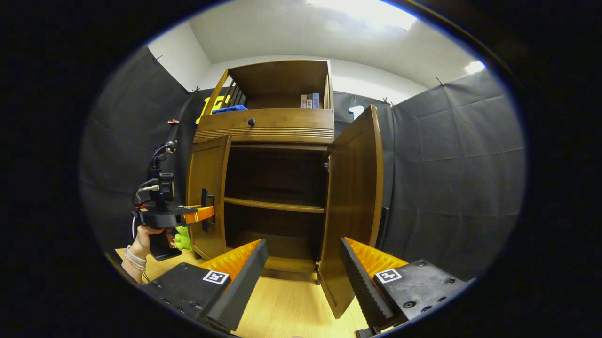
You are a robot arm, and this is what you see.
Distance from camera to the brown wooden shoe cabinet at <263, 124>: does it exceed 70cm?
no
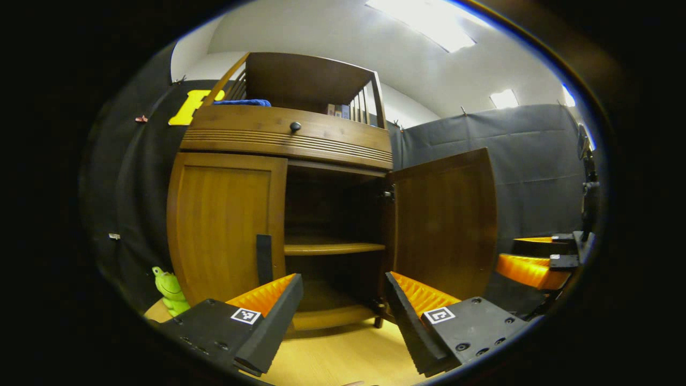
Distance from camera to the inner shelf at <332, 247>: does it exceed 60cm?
no
